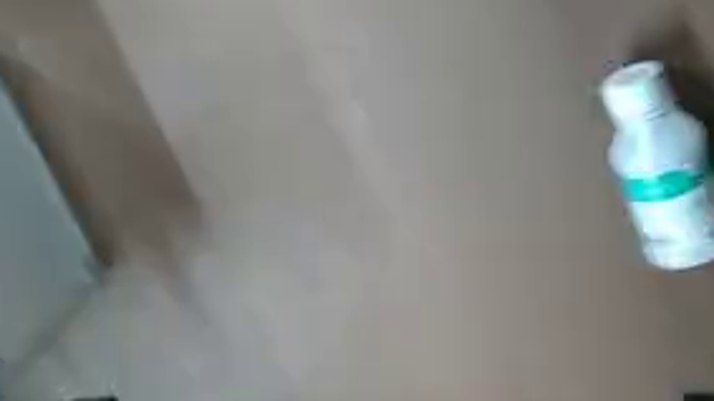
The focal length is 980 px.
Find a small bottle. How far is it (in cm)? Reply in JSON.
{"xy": [682, 218], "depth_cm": 47.6}
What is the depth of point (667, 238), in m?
0.481
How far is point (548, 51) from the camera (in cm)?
50.3
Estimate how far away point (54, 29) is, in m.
0.541
